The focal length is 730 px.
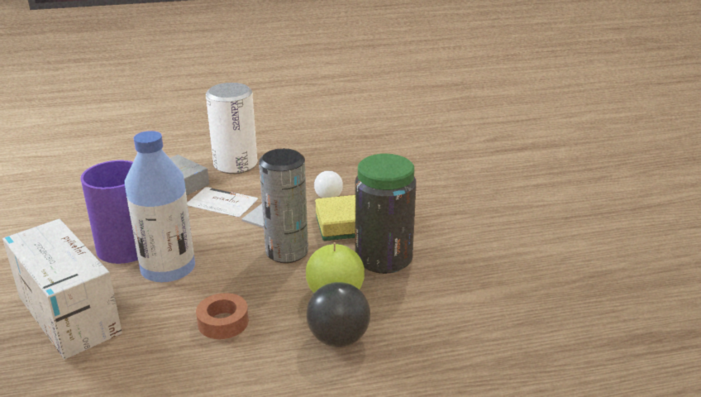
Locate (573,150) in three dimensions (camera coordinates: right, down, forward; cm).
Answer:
(35.2, -7.6, 116.0)

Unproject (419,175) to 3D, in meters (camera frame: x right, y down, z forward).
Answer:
(0.102, -0.034, 1.088)

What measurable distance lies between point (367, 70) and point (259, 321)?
2.577ft

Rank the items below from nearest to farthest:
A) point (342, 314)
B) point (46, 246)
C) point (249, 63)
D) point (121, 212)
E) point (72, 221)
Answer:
1. point (342, 314)
2. point (46, 246)
3. point (121, 212)
4. point (72, 221)
5. point (249, 63)

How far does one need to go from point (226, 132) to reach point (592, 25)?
105.4 centimetres

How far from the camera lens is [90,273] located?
740 mm

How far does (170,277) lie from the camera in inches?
33.90

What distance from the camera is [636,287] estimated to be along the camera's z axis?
0.852 metres

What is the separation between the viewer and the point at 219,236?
94.8 centimetres

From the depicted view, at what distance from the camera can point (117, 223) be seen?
0.867 metres

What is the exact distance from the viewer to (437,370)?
73.5 centimetres

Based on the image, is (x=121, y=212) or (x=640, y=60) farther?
(x=640, y=60)

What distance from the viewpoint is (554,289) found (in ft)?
2.786

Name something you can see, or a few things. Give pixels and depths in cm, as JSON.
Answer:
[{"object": "can", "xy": [284, 204], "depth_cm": 84.8}, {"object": "box", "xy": [64, 287], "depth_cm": 72.0}, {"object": "card", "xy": [222, 202], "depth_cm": 102.1}]

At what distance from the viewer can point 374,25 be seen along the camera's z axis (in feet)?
5.683

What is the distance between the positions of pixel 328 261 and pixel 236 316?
4.48 inches

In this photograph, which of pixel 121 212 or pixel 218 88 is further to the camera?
pixel 218 88

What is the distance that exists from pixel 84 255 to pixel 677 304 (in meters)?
0.650
